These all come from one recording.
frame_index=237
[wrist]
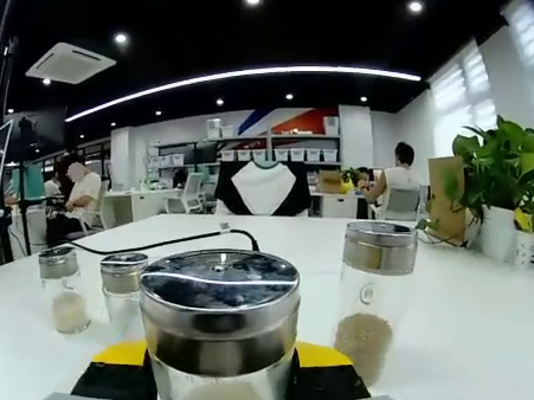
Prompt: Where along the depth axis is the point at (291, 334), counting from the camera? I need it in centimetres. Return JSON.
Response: {"answer_cm": 7.4}

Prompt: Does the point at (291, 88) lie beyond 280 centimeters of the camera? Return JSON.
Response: {"answer": true}

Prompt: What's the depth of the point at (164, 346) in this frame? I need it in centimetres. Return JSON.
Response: {"answer_cm": 6.2}

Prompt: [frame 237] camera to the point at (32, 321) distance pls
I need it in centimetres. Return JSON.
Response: {"answer_cm": 17.1}

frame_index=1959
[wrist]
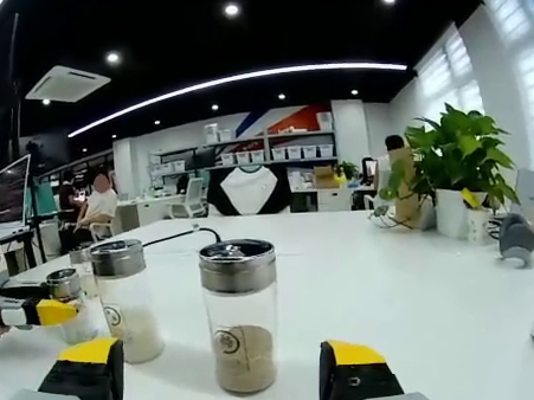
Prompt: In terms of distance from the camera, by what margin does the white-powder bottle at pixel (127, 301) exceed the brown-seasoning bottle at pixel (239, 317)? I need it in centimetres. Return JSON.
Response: {"answer_cm": 3.3}

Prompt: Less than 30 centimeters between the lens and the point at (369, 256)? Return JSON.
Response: {"answer": false}

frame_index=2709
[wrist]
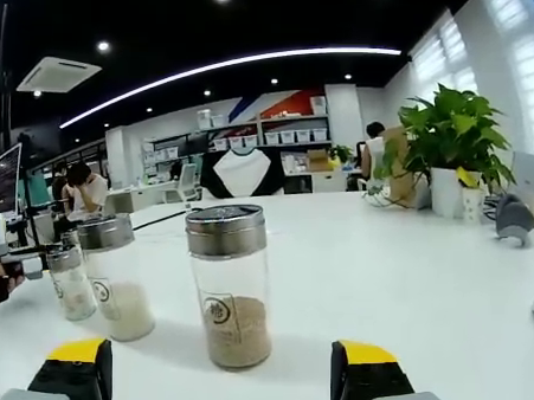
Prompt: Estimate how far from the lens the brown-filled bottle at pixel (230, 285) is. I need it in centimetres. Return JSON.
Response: {"answer_cm": 15.1}

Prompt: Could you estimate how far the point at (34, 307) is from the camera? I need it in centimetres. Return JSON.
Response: {"answer_cm": 22.3}

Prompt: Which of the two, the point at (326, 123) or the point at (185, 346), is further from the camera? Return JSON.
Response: {"answer": "point at (326, 123)"}

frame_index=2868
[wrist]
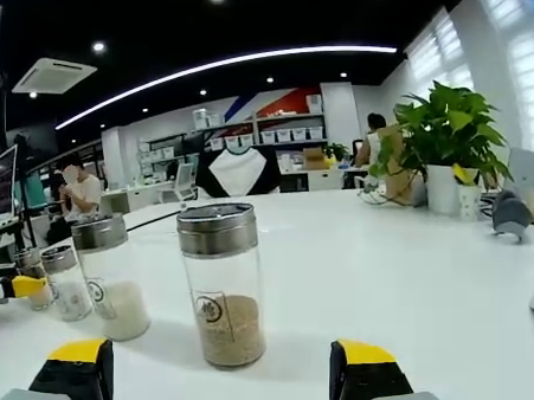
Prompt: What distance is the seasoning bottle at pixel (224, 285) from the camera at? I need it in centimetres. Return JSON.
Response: {"answer_cm": 15.1}

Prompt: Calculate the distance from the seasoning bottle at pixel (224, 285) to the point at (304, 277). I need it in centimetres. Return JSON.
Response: {"answer_cm": 18.6}

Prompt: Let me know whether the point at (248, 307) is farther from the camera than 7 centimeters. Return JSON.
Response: {"answer": true}

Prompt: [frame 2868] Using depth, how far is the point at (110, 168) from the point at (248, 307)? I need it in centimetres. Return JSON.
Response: {"answer_cm": 629.5}

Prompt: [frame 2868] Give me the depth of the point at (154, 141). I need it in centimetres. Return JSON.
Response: {"answer_cm": 530.7}

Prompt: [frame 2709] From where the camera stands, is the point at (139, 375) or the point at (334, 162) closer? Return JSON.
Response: {"answer": "point at (139, 375)"}

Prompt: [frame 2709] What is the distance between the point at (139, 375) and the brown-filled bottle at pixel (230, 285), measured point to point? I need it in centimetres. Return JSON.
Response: {"answer_cm": 11.4}

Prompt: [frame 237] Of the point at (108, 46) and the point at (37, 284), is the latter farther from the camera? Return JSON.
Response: {"answer": false}

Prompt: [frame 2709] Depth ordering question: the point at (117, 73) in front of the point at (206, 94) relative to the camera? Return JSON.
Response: {"answer": true}

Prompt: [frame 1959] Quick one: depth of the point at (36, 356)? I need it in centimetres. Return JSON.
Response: {"answer_cm": 15.0}

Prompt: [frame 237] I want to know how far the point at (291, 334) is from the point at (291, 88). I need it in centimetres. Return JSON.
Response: {"answer_cm": 512.8}

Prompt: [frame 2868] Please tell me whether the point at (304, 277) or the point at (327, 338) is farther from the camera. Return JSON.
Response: {"answer": "point at (304, 277)"}

